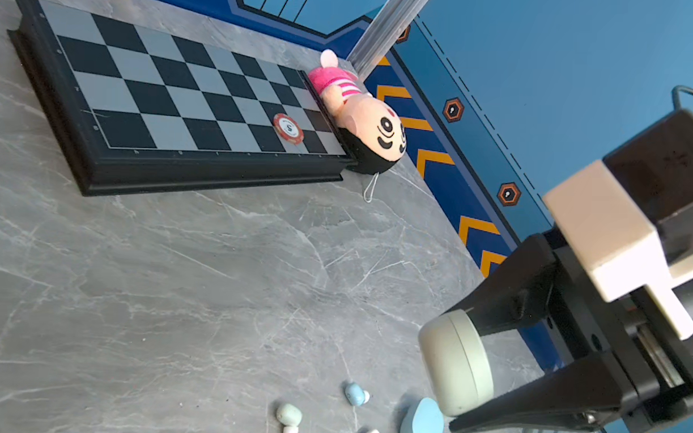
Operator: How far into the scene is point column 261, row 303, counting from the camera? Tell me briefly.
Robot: The z-distance from the camera to point column 261, row 303 is 14.6 in.
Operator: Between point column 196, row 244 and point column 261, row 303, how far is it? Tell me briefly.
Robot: Going straight from point column 261, row 303 to point column 196, row 244 covers 3.0 in.
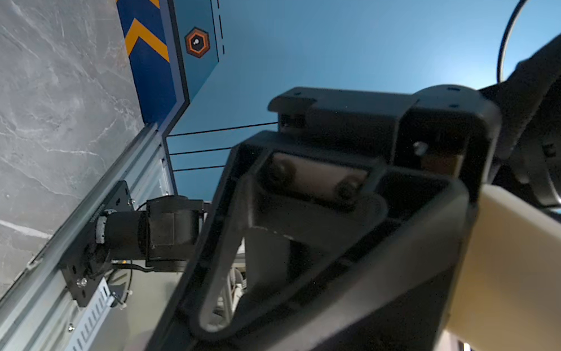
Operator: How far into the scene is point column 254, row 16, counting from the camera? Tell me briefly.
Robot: The z-distance from the camera to point column 254, row 16 is 26.6 in.
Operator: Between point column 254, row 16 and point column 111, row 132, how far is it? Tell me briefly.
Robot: Going straight from point column 111, row 132 to point column 254, row 16 covers 12.1 in.
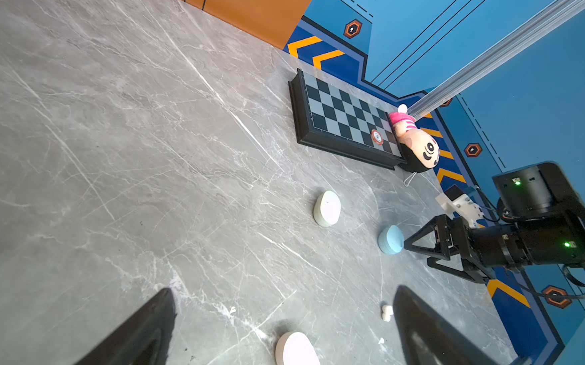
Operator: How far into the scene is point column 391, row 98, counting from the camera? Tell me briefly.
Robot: The z-distance from the camera to point column 391, row 98 is 32.1 in.
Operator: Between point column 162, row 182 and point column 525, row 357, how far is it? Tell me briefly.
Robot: Going straight from point column 525, row 357 to point column 162, row 182 covers 36.1 in.
